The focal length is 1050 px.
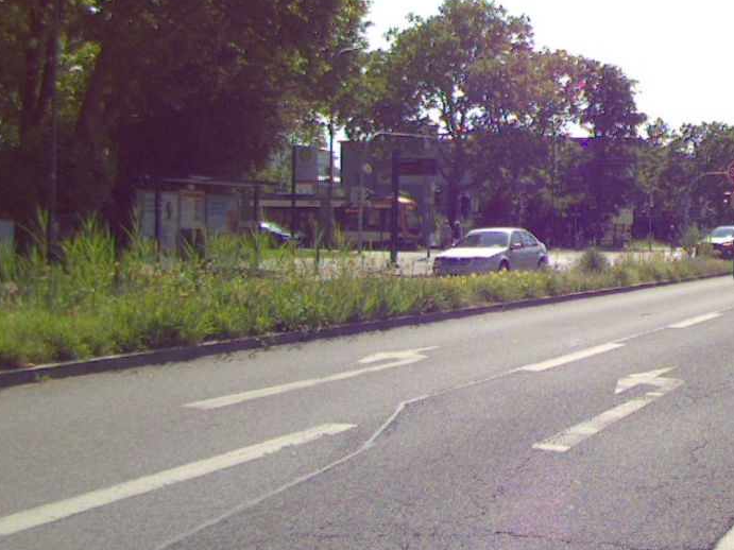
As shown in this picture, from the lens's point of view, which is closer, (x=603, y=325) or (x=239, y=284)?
(x=239, y=284)

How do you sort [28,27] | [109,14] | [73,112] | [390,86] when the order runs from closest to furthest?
1. [109,14]
2. [73,112]
3. [28,27]
4. [390,86]

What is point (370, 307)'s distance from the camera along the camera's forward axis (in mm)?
14077

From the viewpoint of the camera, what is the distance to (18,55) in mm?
41113

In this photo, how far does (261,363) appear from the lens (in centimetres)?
1011

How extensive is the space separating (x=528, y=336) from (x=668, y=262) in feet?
52.5

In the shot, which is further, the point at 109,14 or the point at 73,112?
the point at 73,112

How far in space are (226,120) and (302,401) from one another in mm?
32492

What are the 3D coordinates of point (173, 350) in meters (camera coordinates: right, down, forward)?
(-1.80, 0.70, 10.69)

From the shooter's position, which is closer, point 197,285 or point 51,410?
point 51,410

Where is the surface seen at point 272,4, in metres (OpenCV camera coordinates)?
(-2.93, -8.46, 35.09)

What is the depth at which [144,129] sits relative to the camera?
127 feet

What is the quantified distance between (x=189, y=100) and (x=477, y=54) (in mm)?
38565

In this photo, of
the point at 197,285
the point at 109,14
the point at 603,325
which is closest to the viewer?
the point at 197,285

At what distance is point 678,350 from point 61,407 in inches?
267

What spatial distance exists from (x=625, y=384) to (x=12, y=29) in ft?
118

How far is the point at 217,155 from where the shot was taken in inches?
1584

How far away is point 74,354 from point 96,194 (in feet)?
88.6

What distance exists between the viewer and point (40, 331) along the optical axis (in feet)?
31.9

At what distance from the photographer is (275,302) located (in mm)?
12384

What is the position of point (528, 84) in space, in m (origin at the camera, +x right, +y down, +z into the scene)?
(12.18, -13.88, 78.13)

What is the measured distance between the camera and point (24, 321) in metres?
9.67

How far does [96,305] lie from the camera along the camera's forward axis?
10780 millimetres
